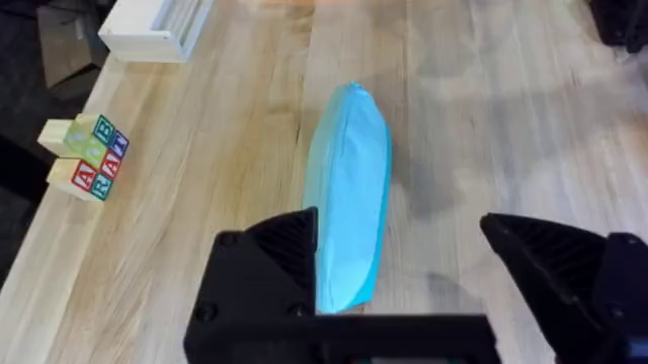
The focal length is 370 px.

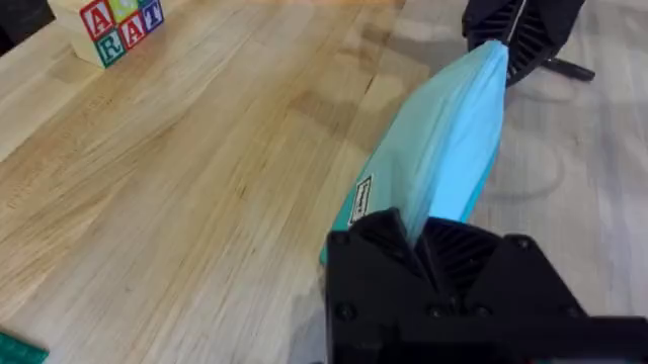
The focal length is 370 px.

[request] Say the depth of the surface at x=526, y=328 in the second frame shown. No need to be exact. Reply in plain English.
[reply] The surface at x=526, y=328 in the second frame shown lies at roughly 9 cm from the camera.
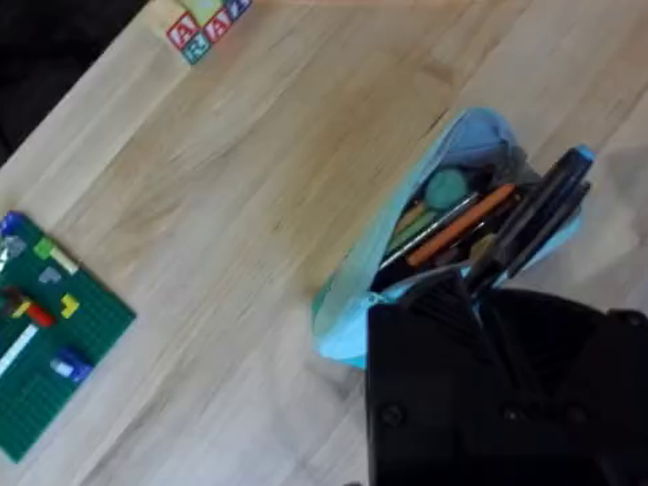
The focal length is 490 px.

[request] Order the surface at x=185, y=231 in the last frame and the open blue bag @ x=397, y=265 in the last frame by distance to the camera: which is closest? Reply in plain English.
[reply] Comparing the surface at x=185, y=231 in the last frame and the open blue bag @ x=397, y=265 in the last frame, the smaller distance from the camera belongs to the open blue bag @ x=397, y=265 in the last frame.
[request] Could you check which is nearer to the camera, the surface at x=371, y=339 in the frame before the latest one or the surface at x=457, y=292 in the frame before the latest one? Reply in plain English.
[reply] Out of the surface at x=371, y=339 in the frame before the latest one and the surface at x=457, y=292 in the frame before the latest one, closest to the camera is the surface at x=371, y=339 in the frame before the latest one.
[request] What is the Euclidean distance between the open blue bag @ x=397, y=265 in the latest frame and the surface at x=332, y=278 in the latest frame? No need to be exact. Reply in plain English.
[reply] The distance separating the open blue bag @ x=397, y=265 in the latest frame and the surface at x=332, y=278 in the latest frame is roughly 7 cm.
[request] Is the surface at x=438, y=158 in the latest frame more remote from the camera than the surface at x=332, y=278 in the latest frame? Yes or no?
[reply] No.
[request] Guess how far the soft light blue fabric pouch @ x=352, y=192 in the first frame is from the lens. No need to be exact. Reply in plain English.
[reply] The soft light blue fabric pouch @ x=352, y=192 in the first frame is at a depth of 33 cm.
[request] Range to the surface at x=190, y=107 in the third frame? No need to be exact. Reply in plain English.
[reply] The camera is separated from the surface at x=190, y=107 in the third frame by 50 cm.
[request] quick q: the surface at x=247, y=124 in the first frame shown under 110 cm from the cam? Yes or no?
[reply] Yes.
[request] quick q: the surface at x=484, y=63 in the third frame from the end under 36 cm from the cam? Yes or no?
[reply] No.
